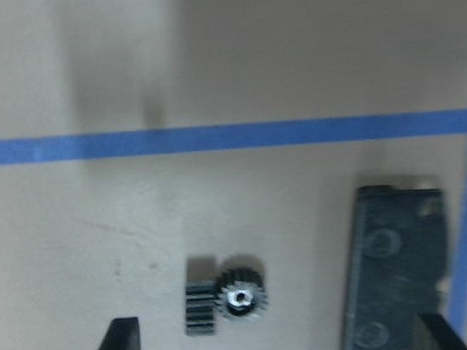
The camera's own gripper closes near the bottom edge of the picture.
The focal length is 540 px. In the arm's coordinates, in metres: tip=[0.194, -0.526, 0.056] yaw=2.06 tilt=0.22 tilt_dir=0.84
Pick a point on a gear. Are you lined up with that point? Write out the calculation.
Gear: at (241, 294)
Going straight down, the gripper lands at: (251, 233)
Offset right in the picture ≈ -0.004 m
Offset up in the picture ≈ -0.027 m
Picture right, in the arm's axes = (cos(yaw), sin(yaw)) = (cos(2.06), sin(2.06)) = (-0.470, 0.883)
Picture up, in the arm's axes = (-sin(yaw), cos(yaw)) = (-0.883, -0.470)
Move = offset right · picture right + offset up · picture up = -0.004 · (-0.470, 0.883) + (-0.027) · (-0.883, -0.470) = (0.026, 0.009) m
New position = tip + move = (0.194, -0.526) + (0.026, 0.009) = (0.220, -0.517) m
Length of the move = √(0.026² + 0.009²) = 0.028 m
Lined up (within 0.02 m)? 0.028 ≥ 0.02, so no
